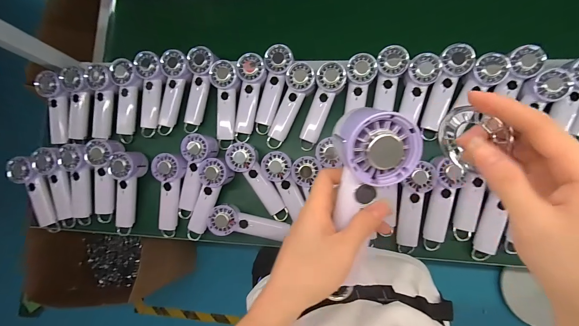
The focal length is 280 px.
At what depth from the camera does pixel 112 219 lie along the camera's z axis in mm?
661

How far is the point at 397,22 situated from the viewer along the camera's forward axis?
1.122m

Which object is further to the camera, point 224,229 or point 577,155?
point 224,229

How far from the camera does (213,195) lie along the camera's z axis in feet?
2.048

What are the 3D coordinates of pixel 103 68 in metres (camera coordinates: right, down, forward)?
(-0.446, -0.227, 0.659)

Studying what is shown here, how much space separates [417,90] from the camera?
0.576 metres

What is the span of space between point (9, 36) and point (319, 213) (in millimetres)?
771

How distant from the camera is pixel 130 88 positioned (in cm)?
67.3

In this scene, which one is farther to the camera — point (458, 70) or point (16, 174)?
point (16, 174)

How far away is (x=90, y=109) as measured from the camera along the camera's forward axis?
0.699m

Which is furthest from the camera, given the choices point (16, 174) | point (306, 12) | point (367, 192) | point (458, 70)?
point (306, 12)

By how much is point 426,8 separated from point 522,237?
1.185 metres

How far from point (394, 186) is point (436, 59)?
0.271 m

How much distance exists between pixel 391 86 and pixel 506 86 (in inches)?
8.79

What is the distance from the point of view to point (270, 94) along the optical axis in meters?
0.637

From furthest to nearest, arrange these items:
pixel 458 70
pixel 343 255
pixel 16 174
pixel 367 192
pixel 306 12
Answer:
pixel 306 12 > pixel 16 174 > pixel 458 70 > pixel 367 192 > pixel 343 255

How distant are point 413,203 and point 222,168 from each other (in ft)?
1.336

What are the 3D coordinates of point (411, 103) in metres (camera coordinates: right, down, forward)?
(0.258, -0.125, 0.582)

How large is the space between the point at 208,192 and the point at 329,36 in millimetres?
880

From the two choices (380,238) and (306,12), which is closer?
(380,238)

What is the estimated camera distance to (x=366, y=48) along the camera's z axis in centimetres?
119.1

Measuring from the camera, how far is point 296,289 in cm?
22.1

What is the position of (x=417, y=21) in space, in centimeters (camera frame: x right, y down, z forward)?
(51.7, -57.0, 111.0)
